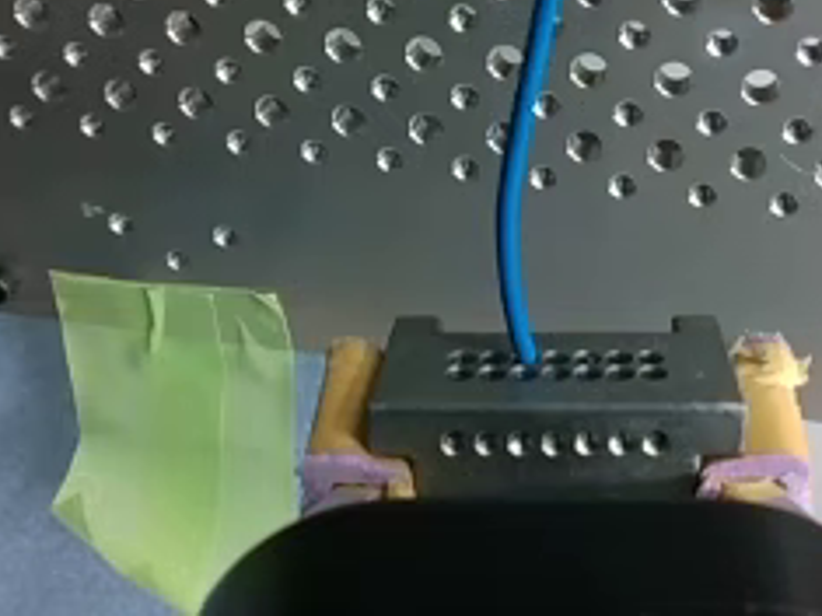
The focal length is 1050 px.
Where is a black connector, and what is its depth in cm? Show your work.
Location: (554, 414)
Edge pixels: (369, 406), (739, 406)
Size in pixels = 739 - 369 = 370 px
Actual size ≈ 4.2 cm
Distance from the camera = focal length × actual size / size in pixels = 1050 × 4.2 / 370 = 11.9 cm
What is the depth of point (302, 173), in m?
0.27
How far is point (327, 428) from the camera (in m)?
0.12
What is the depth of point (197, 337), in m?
0.31
